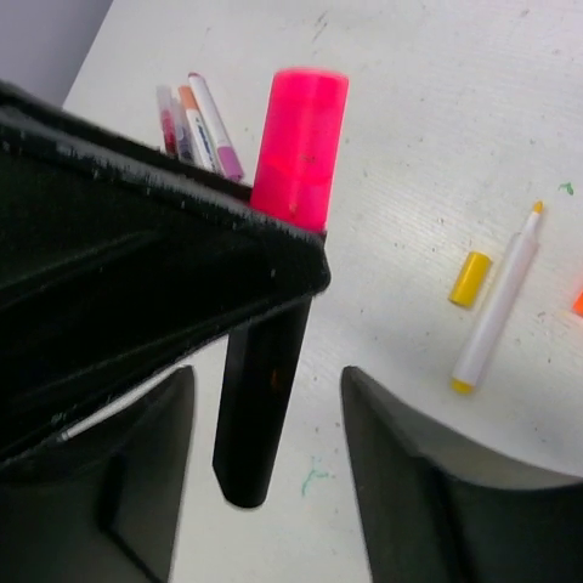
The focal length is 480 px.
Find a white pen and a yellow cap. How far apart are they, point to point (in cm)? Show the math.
White pen: at (469, 369), depth ≈ 26.1 cm
Yellow cap: at (476, 266), depth ≈ 26.6 cm
Difference in the image plane ≈ 5.7 cm
Depth difference = 26.6 − 26.1 = 0.5 cm
Straight-line distance = √(difference in the image plane² + depth difference²) = √(5.7² + 0.5²) = 5.7 cm
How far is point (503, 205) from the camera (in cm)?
26.9
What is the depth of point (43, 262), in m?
0.081
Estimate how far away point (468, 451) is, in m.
0.083
